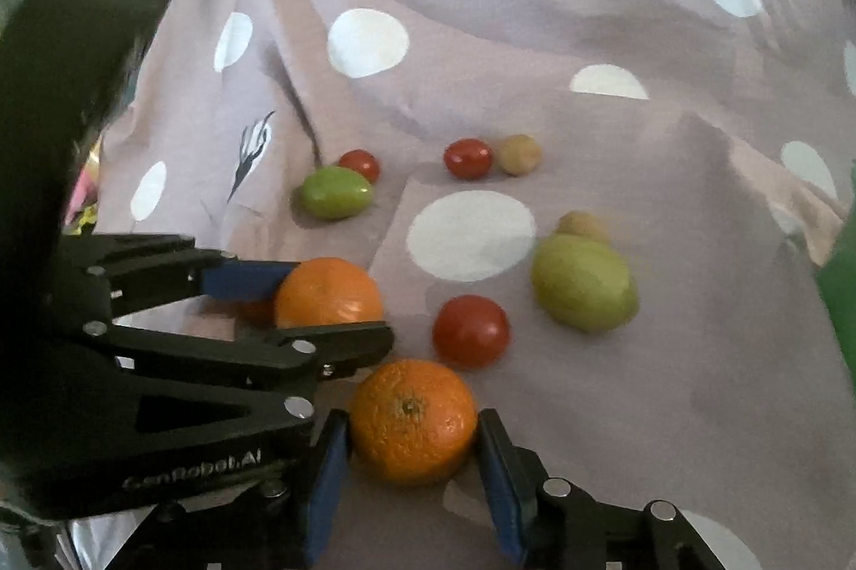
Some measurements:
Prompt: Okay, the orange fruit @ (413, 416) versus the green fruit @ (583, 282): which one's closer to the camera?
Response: orange fruit

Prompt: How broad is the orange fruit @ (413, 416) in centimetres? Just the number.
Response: 3.8

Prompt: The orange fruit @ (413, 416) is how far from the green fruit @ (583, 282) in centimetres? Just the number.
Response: 7.6

